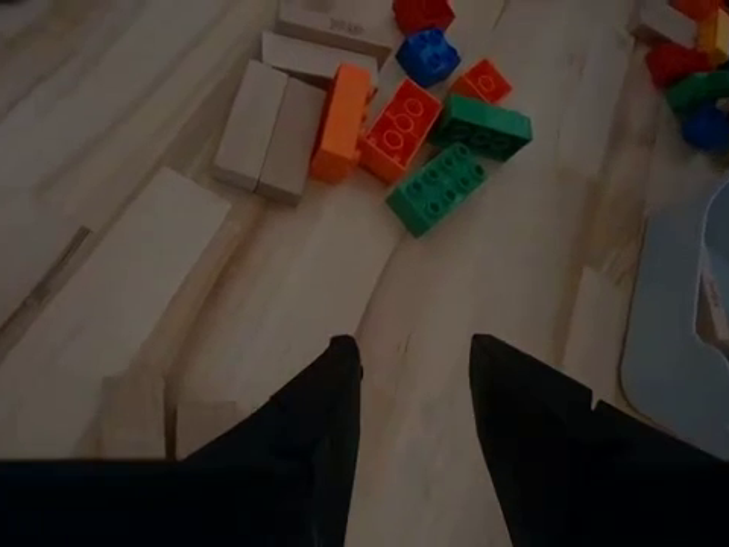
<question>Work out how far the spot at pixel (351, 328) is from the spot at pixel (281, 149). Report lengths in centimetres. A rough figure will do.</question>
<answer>about 11 cm</answer>
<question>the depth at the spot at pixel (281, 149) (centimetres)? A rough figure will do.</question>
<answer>about 28 cm</answer>
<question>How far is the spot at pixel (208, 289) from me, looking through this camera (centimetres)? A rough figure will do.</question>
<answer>about 26 cm</answer>
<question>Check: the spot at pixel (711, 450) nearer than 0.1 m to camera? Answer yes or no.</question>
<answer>no</answer>
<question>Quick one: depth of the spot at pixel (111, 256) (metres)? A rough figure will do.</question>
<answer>about 0.25 m</answer>
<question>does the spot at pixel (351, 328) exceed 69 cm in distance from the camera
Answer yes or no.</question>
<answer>no</answer>
